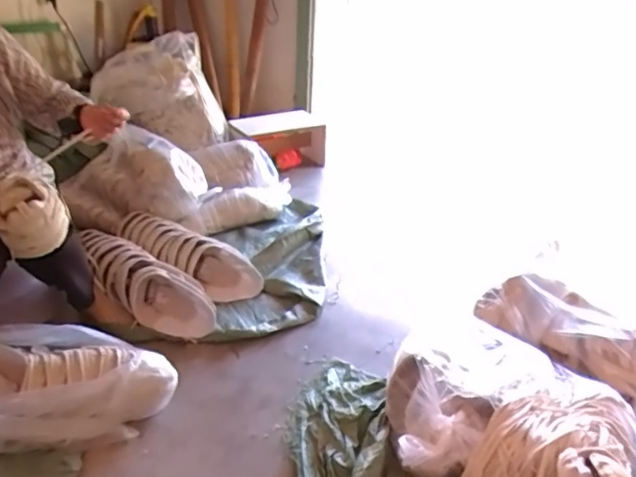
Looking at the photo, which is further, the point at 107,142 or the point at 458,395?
the point at 107,142

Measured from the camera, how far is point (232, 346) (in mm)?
1332

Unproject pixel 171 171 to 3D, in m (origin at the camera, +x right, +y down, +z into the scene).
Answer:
(-0.412, -0.189, 1.485)

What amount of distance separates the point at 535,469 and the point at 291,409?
53.2 cm

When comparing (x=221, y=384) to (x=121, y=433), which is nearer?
(x=121, y=433)

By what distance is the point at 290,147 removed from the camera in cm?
211.3

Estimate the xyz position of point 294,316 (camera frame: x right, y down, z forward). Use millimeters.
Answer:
(-63, 214, 1429)

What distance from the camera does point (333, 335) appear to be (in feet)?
4.551

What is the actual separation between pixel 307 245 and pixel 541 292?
29.17 inches

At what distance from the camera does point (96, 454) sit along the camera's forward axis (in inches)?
41.44

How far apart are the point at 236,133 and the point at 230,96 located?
1.225ft

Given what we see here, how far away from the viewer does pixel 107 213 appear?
1580 millimetres

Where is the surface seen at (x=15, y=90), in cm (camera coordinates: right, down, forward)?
(-63.6, -31.2, 112.8)

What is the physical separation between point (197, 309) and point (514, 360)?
2.575 ft

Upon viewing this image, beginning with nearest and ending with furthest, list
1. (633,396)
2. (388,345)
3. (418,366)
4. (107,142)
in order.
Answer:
(418,366)
(633,396)
(388,345)
(107,142)

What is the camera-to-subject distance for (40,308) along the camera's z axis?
125.5 cm

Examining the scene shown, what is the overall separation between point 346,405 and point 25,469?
621mm

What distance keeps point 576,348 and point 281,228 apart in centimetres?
99.2

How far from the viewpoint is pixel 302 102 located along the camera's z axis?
254.1 centimetres

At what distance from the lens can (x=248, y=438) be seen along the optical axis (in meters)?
1.121

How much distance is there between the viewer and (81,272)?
1.171 metres

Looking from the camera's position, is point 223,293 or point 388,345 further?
point 223,293

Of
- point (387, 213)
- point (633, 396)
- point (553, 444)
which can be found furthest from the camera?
point (387, 213)
